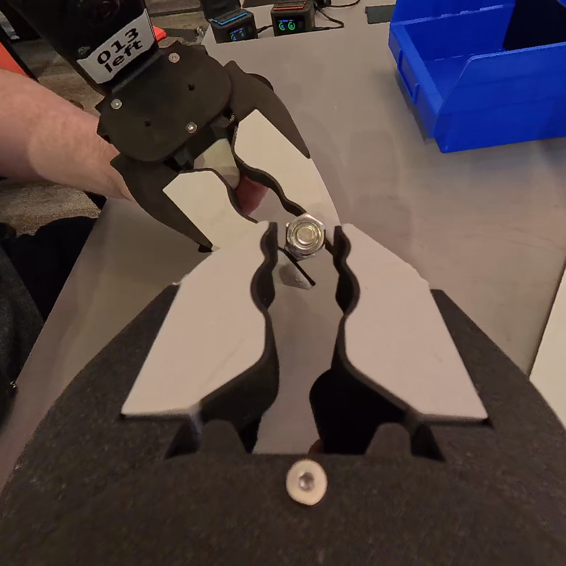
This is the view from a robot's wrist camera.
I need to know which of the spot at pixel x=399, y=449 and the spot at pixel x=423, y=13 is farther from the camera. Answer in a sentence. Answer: Of the spot at pixel x=399, y=449 and the spot at pixel x=423, y=13, the more remote from the camera is the spot at pixel x=423, y=13.
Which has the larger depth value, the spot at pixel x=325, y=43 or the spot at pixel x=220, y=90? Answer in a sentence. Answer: Between the spot at pixel x=325, y=43 and the spot at pixel x=220, y=90, the more distant from the lens is the spot at pixel x=325, y=43.
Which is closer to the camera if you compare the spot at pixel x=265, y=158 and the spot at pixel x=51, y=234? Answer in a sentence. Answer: Comparing how far the spot at pixel x=265, y=158 and the spot at pixel x=51, y=234 are from the camera, the nearer is the spot at pixel x=265, y=158.
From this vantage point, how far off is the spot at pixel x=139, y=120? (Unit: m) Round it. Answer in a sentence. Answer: Relative to the camera, the spot at pixel x=139, y=120 sits at a depth of 0.17 metres.
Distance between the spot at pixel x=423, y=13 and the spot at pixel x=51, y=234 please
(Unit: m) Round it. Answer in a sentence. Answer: Going straight from the spot at pixel x=423, y=13 to the spot at pixel x=51, y=234 covers 0.53 metres.
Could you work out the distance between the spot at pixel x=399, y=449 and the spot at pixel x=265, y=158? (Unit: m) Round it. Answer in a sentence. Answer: A string stretched from the spot at pixel x=399, y=449 to the spot at pixel x=265, y=158 would measure 0.15 metres.
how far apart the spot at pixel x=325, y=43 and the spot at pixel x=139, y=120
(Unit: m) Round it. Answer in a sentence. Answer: The direct distance between the spot at pixel x=325, y=43 and the spot at pixel x=139, y=120 works out to 0.44 metres.
